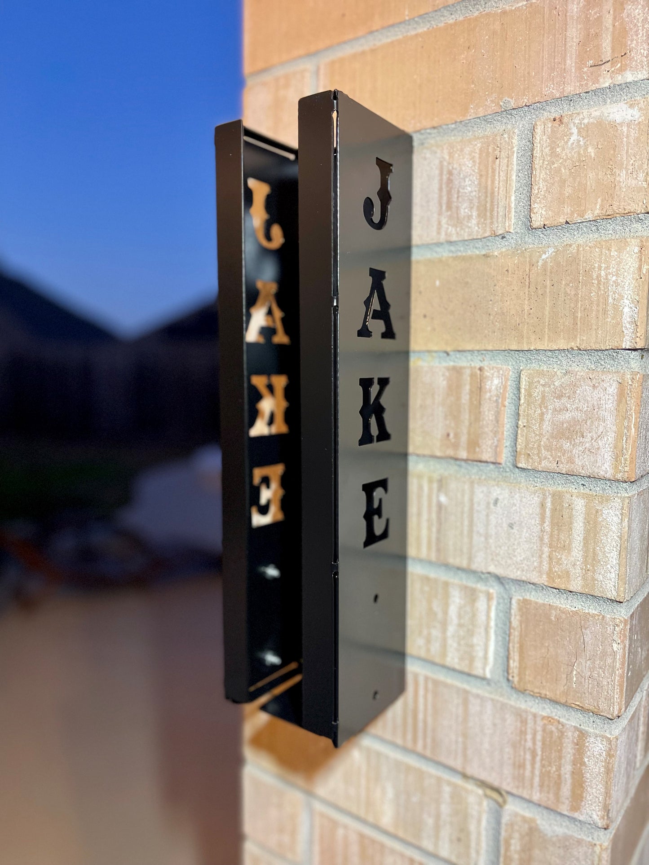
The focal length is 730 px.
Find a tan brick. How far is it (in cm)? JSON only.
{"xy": [571, 655], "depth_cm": 45.3}
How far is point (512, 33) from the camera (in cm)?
44.7
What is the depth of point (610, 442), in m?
0.427
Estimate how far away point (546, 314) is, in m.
0.446
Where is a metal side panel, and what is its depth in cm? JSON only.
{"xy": [356, 414], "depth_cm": 43.7}
